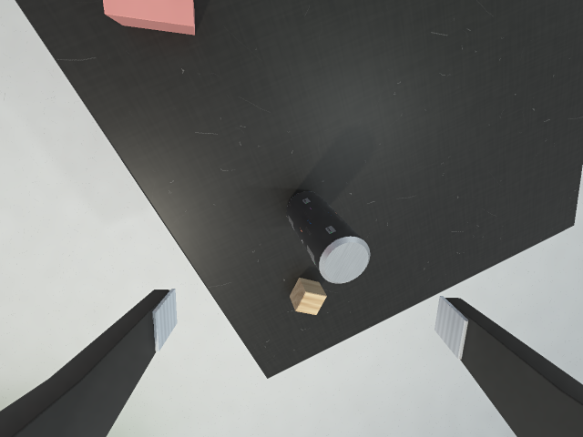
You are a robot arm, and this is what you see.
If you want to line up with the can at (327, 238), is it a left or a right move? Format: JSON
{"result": "right"}
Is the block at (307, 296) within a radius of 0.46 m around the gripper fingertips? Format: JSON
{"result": true}
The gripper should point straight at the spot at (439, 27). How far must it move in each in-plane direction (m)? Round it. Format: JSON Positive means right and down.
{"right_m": 0.17, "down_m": -0.20}
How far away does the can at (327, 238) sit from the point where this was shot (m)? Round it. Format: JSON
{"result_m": 0.29}
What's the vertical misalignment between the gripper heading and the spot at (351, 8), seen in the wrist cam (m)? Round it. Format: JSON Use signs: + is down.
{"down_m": -0.21}
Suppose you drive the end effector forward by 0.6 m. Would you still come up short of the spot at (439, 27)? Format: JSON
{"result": false}
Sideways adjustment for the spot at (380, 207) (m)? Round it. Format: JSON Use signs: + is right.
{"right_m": 0.12}
